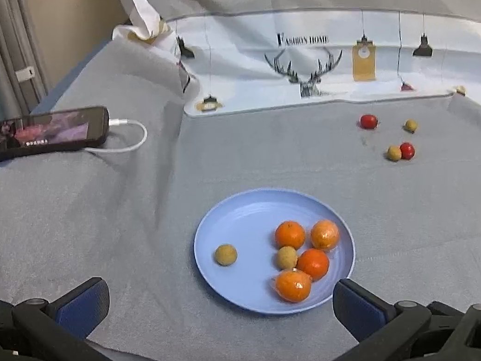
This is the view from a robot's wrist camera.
If the arm was aimed at the phone @ (66, 129) but stopped at the red cherry tomato @ (407, 148), on which side of its target did it miss, right or left?
=> Right.
Which direction should the phone @ (66, 129) be pushed, away from the camera or toward the camera, so it ends up the same distance from the lens as the red cherry tomato @ (407, 148)?
=> Away from the camera.
If I tell someone standing where the camera is to look left of the phone @ (66, 129) to find the red cherry tomato @ (407, 148), is that correct advice?
=> No.
